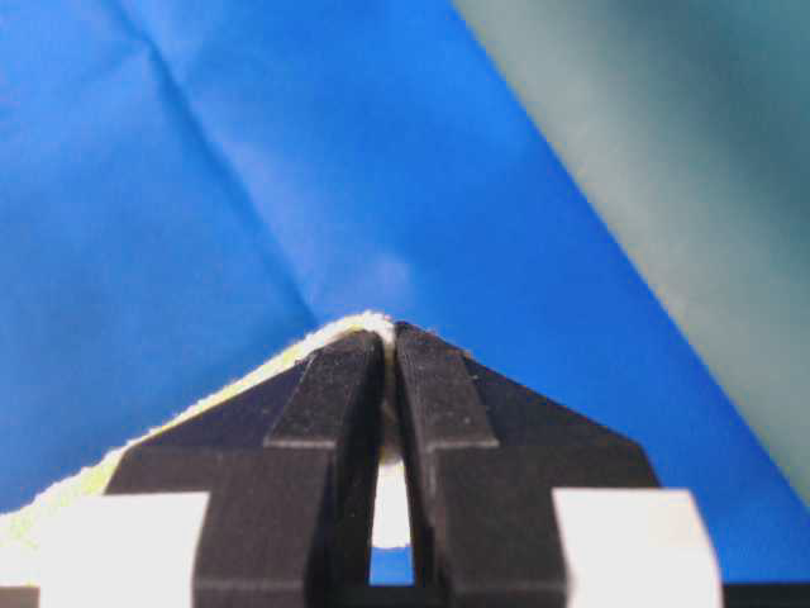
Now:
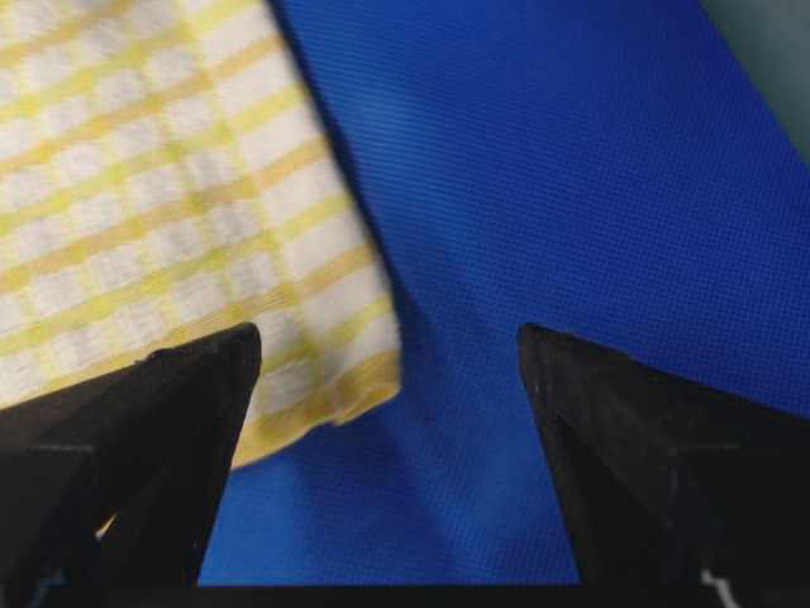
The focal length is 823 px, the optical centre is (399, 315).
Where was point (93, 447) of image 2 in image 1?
on the gripper
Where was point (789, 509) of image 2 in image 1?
on the gripper
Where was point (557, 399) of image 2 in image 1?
on the gripper
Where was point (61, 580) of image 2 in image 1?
on the gripper
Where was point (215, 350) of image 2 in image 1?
on the gripper
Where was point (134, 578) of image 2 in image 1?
on the gripper
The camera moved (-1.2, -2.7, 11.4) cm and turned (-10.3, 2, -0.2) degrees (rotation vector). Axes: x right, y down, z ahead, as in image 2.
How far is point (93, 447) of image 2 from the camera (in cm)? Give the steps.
Same point in image 1: it moves with the camera, so can't triangulate
Estimated depth: about 9.0 cm
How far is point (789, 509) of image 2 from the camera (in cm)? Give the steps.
Same point in image 1: it moves with the camera, so can't triangulate
Estimated depth: about 7.9 cm
